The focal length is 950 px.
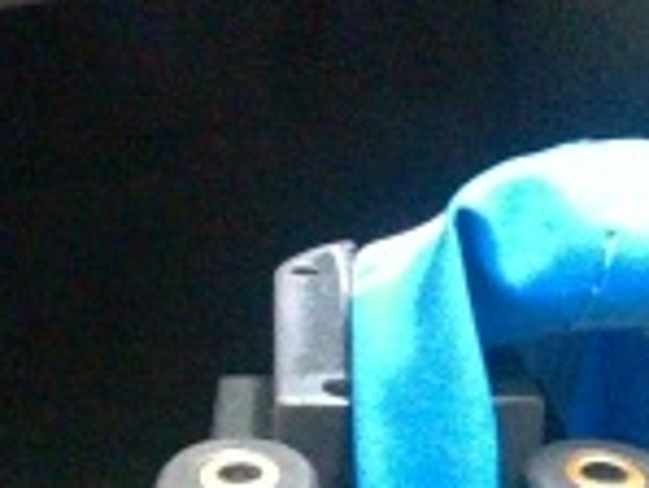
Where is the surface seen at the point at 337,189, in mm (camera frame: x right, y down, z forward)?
(16, -73, 1306)

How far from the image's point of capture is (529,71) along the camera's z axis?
3.949 ft

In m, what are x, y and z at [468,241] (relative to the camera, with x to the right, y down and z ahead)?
(0.013, 0.000, 0.085)

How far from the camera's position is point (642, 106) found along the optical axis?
1195 mm

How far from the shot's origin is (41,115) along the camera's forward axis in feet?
4.31

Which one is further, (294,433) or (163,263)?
(163,263)

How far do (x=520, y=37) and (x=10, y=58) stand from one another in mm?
676

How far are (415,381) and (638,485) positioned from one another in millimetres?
20

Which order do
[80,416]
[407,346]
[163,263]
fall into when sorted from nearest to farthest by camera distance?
[407,346] → [163,263] → [80,416]

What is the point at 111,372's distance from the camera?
1462mm

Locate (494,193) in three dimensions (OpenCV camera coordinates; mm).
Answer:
(15, -4, 85)

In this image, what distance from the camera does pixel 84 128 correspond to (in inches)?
51.79

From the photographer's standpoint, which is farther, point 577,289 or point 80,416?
point 80,416

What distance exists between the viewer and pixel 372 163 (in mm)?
1288

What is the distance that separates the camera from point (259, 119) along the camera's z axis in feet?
4.23

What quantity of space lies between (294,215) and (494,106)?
0.31 m

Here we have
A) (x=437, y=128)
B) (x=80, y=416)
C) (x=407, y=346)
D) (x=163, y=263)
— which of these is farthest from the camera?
(x=80, y=416)

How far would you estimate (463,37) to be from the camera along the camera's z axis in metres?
1.22

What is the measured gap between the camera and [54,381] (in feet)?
4.85

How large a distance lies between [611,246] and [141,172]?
1285 millimetres

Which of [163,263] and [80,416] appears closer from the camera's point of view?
[163,263]

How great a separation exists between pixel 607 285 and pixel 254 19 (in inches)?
47.25
